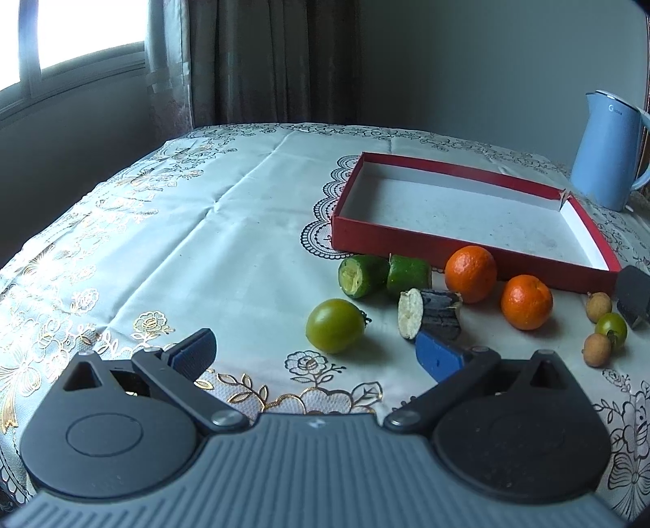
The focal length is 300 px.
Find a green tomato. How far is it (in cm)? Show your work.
Pixel: (335, 323)
Endpoints: (314, 346), (354, 305)
Size in the image = √((354 − 314)² + (346 − 305)²) = 57 px
True size ≈ 3.4 cm
Depth = focal length × true size / size in the image = 300 × 3.4 / 57 = 17.9 cm
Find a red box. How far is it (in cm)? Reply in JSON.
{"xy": [418, 208], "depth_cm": 33.2}
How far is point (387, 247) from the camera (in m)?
0.25
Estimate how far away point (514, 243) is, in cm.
28.1
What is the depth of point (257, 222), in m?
0.31
